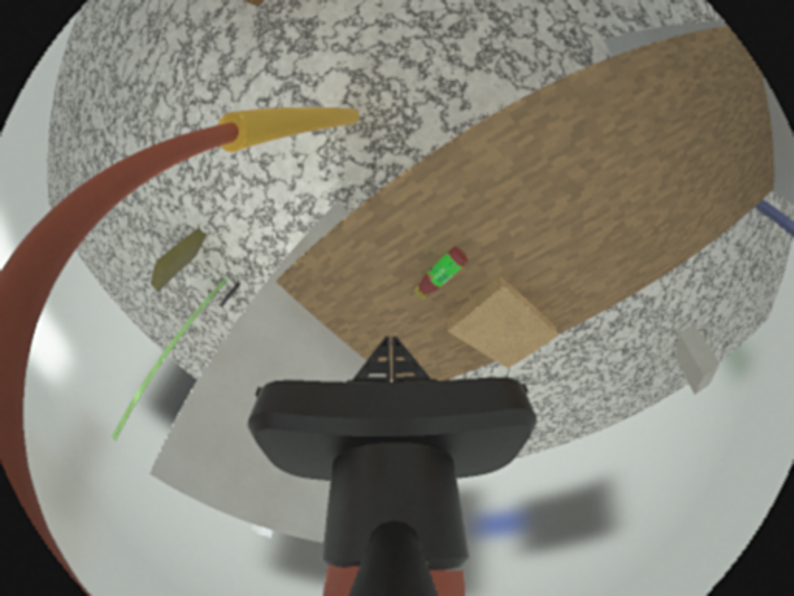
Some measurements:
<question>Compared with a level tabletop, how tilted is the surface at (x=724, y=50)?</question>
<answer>0°</answer>
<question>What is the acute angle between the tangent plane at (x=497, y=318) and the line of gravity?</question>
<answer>90°</answer>
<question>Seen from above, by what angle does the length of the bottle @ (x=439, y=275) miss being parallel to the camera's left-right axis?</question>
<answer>54°</answer>
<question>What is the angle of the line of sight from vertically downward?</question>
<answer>39°</answer>
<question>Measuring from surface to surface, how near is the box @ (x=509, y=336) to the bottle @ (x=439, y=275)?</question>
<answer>9.1 cm</answer>
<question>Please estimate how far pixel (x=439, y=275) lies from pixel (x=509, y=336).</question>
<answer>25.3 cm</answer>
